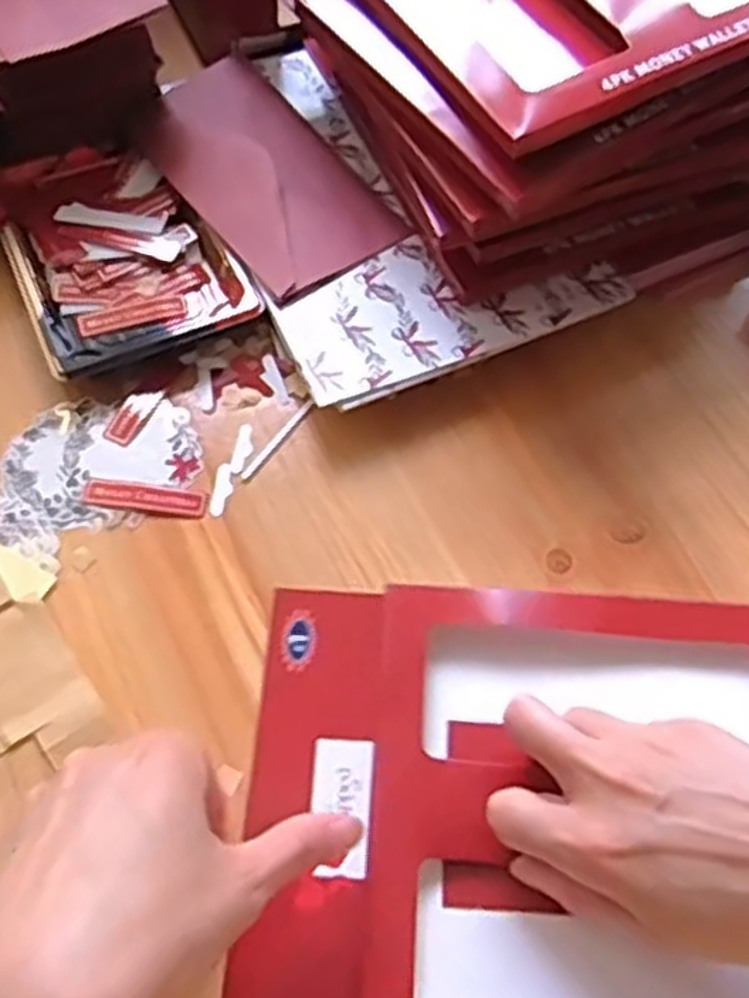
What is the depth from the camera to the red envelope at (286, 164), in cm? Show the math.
Edge pixels: (179, 84), (344, 271)
Actual size across the line of sight ~ 14.4 cm
Size in the image = sqrt((344 - 179)**2 + (271 - 84)**2) = 249 px
Focal length ~ 950 px
Depth = focal length * actual size / size in the image = 950 * 14.4 / 249 = 54.9 cm
